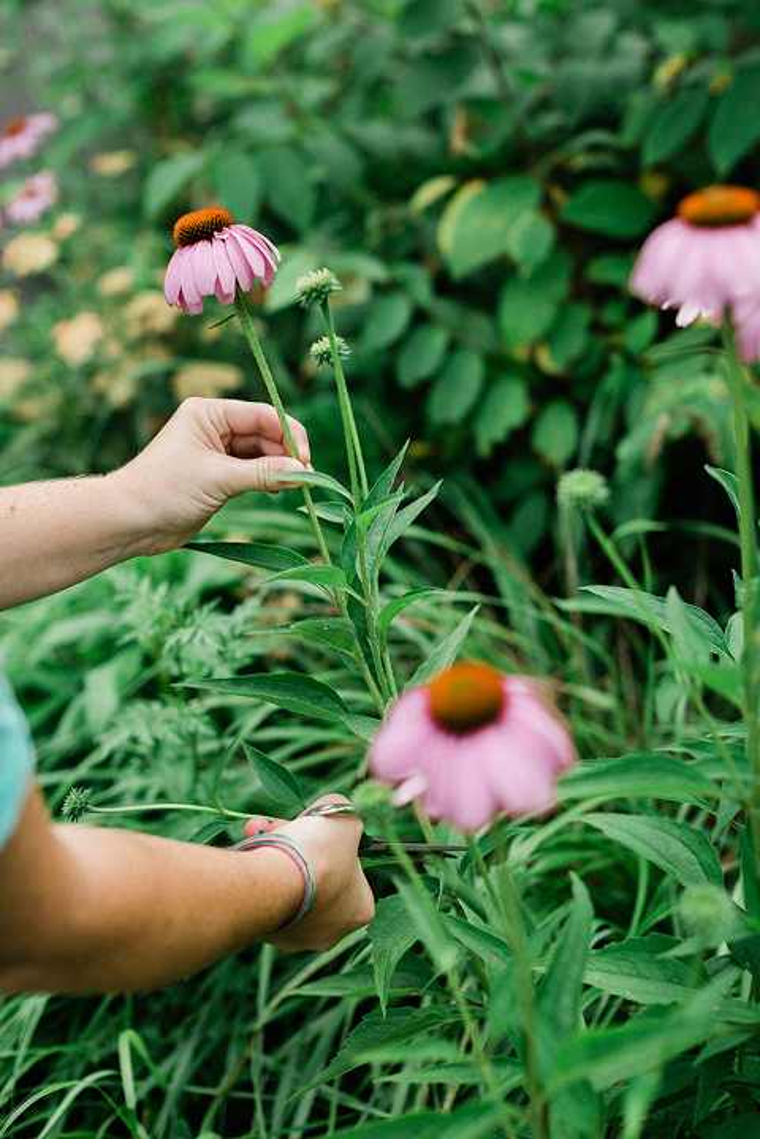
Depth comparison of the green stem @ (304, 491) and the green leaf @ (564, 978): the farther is the green stem.
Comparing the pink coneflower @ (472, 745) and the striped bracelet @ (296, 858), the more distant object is the striped bracelet.
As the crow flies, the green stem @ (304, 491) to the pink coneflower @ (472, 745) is 320mm.
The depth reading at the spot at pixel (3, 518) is 990mm.
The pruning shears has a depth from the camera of 923mm.
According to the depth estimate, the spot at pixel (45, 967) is 706mm from the camera.
